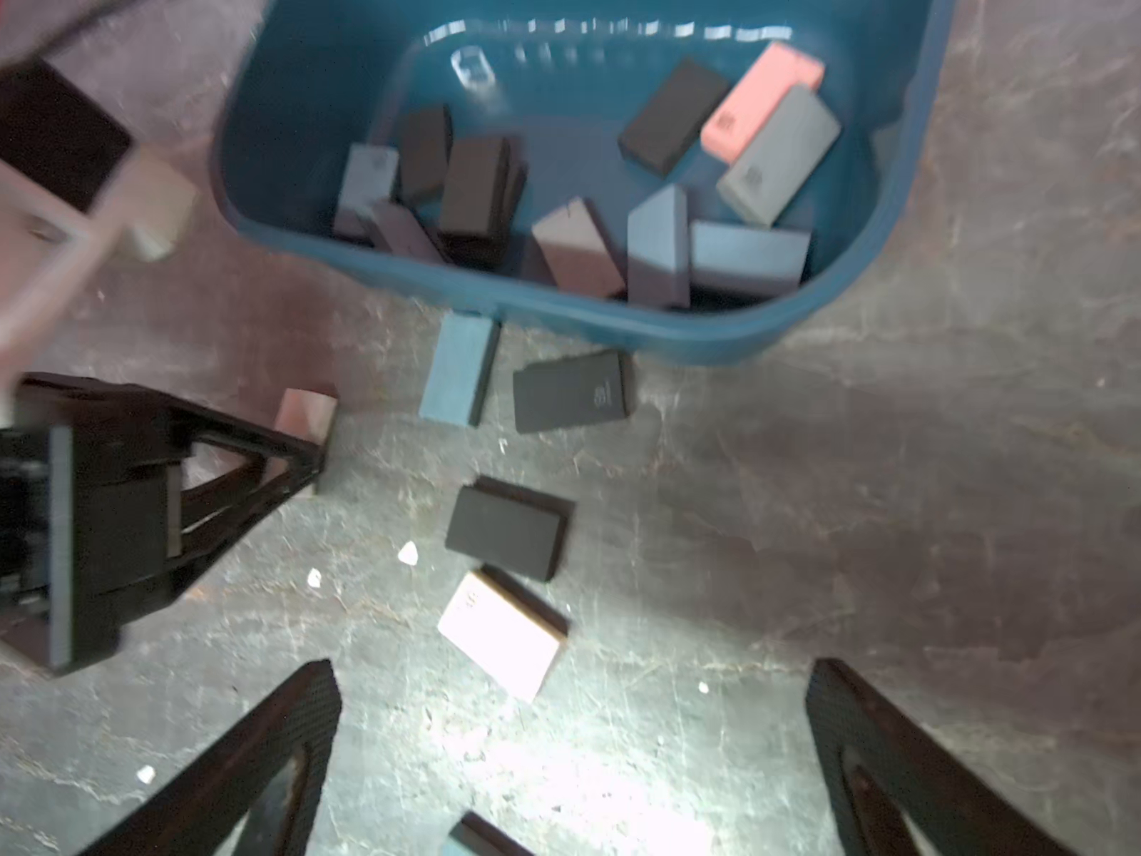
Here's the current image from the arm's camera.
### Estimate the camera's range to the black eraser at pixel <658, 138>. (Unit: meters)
Close to 0.200 meters.

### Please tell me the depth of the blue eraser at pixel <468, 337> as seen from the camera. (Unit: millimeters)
Roughly 208 millimeters from the viewpoint.

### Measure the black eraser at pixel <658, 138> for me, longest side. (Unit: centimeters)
around 4.6 centimeters

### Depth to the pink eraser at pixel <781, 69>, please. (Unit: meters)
It's about 0.190 meters away.

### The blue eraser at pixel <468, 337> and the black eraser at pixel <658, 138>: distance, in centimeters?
Around 11.2 centimeters.

